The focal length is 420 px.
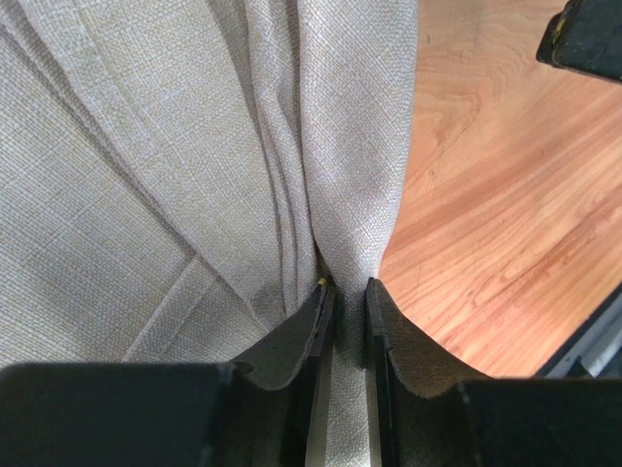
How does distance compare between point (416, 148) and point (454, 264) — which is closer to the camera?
point (416, 148)

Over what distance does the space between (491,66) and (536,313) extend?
0.461 feet

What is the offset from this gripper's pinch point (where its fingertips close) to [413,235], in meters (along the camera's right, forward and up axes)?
(0.031, 0.029, 0.020)

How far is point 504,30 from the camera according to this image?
0.622ft

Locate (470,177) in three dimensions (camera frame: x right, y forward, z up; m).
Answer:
(0.074, 0.191, 0.026)

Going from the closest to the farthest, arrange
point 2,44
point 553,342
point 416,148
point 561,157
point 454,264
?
point 2,44 < point 416,148 < point 454,264 < point 561,157 < point 553,342

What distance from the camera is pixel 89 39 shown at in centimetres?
11.2

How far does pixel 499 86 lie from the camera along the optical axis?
0.633 feet

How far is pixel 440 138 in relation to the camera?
17.8cm

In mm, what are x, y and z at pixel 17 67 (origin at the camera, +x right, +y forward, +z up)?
(-70, 108, 40)

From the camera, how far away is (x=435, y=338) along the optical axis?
0.193 meters

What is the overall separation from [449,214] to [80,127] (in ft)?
0.470

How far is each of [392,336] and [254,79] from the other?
8.7cm

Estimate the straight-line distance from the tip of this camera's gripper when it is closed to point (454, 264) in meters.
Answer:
0.070

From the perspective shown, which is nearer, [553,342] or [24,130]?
[24,130]

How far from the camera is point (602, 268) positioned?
0.267 meters

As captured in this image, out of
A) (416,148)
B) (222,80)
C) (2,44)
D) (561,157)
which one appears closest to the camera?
(2,44)

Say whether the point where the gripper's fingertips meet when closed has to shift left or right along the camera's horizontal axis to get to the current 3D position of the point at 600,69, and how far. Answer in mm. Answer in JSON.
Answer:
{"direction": "right", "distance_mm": 68}

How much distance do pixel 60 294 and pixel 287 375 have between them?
0.079 m

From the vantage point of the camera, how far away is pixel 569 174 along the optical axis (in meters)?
0.232

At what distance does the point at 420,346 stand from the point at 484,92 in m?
0.147

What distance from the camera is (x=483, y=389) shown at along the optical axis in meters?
0.031

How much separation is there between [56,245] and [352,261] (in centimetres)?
8.3

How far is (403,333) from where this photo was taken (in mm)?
93

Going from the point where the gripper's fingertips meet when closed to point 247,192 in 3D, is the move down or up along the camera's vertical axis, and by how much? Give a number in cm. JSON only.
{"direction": "up", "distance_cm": 3.4}

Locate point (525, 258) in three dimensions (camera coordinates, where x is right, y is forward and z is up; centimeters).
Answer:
(11.8, 22.1, -1.4)

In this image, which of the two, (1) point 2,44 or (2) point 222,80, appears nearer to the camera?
(1) point 2,44
